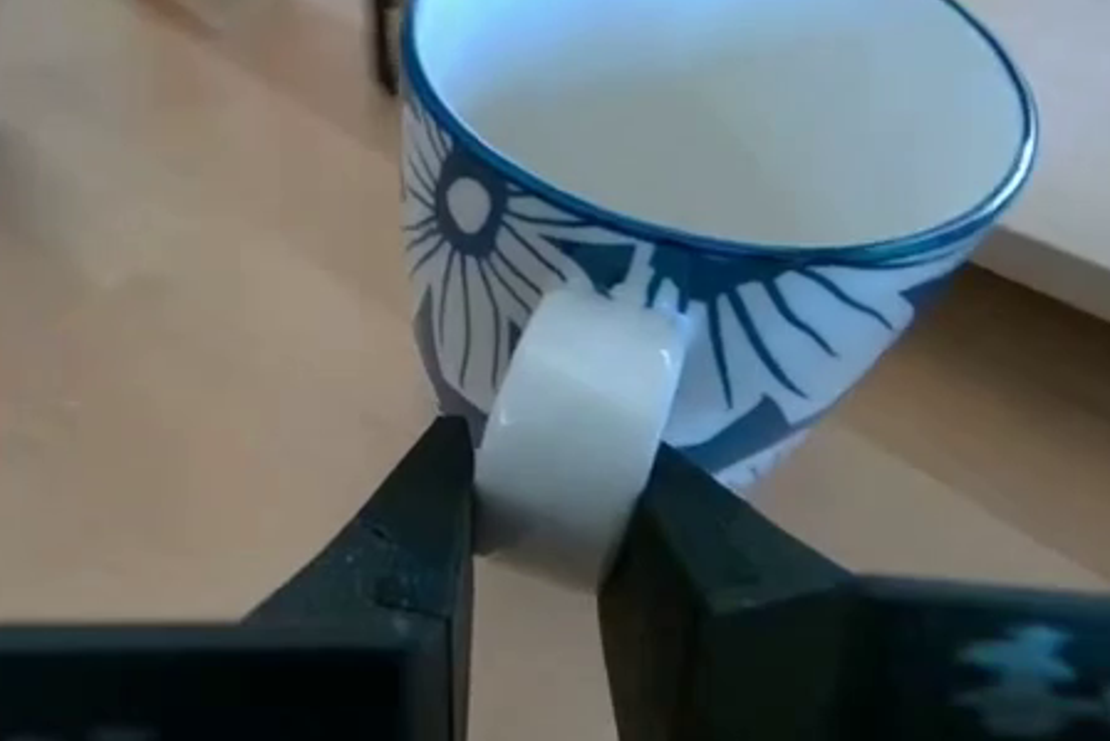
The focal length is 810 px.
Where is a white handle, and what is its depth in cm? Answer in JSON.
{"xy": [578, 415], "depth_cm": 8.2}
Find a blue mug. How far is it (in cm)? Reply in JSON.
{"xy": [722, 130], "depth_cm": 13.6}
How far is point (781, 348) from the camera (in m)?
0.093
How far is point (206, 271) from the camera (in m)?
0.232
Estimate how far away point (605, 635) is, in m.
0.086
